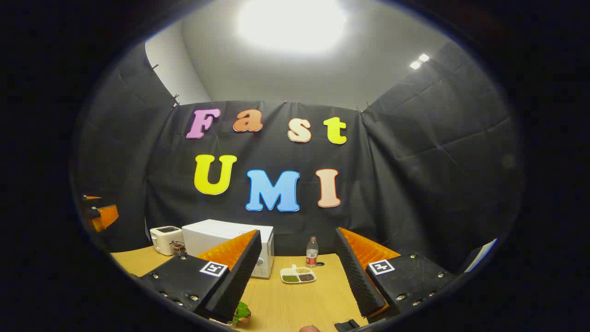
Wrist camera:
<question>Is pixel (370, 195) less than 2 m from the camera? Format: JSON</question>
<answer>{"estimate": true}</answer>
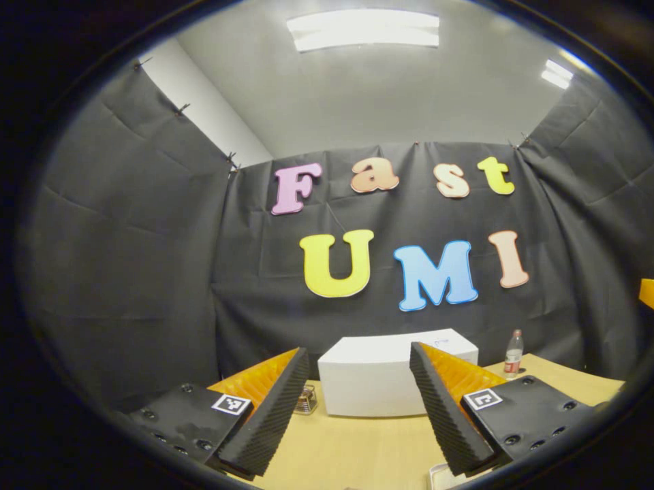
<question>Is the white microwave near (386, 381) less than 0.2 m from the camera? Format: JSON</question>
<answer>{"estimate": false}</answer>
